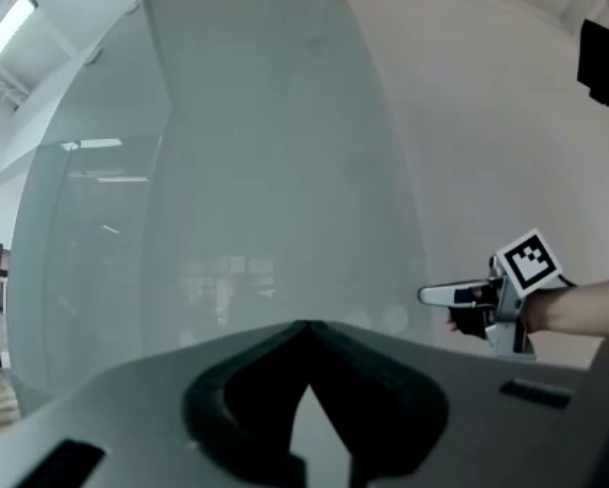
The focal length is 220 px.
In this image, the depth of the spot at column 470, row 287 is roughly 261 mm.
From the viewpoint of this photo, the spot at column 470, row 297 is 261 mm away.
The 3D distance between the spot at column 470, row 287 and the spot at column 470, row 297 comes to 14 mm.
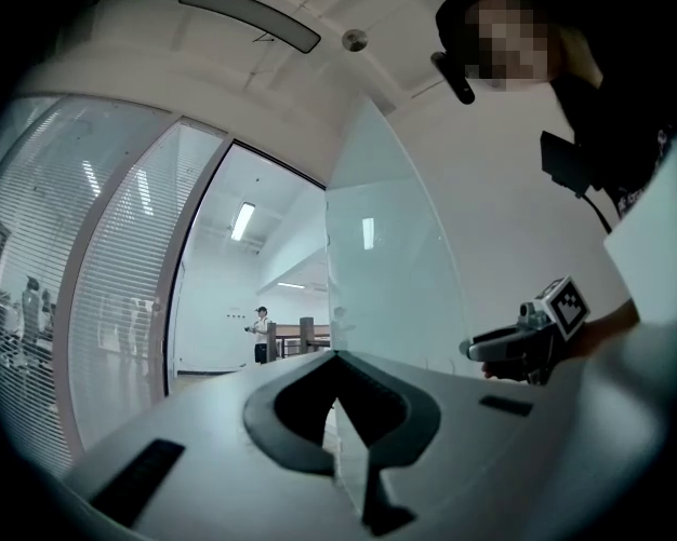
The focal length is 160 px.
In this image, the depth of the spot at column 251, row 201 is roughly 2976 mm.
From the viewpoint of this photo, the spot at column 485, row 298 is 569 mm away.
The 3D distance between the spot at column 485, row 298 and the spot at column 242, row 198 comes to 3779 mm.
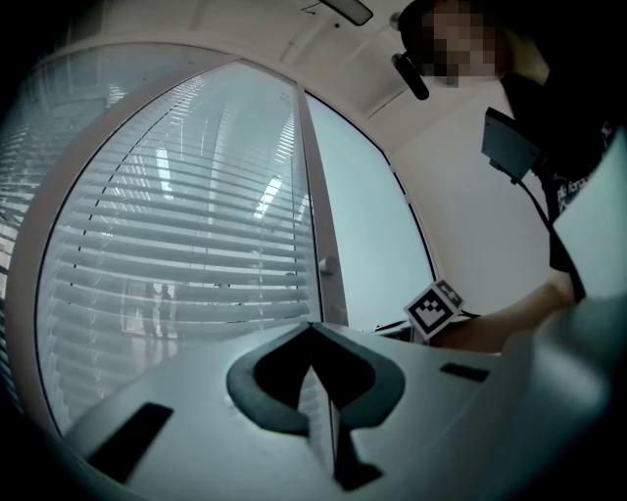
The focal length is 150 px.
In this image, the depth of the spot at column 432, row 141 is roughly 831 mm.
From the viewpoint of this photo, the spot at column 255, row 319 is 166 mm away.
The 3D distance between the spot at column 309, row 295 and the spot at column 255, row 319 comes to 89 mm.
